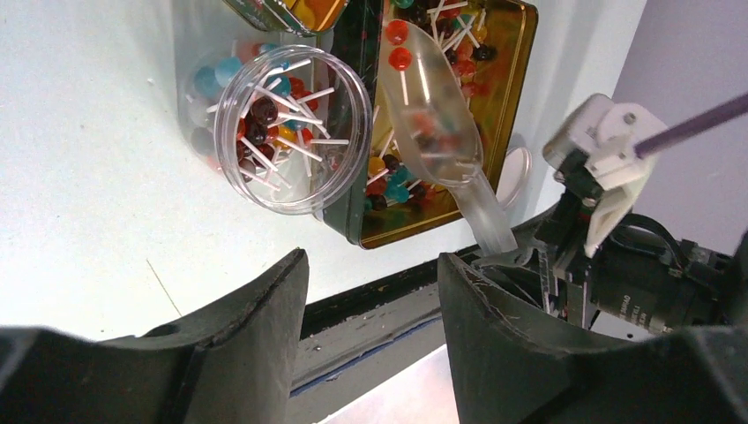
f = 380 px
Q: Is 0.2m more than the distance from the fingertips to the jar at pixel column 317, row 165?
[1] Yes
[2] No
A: 1
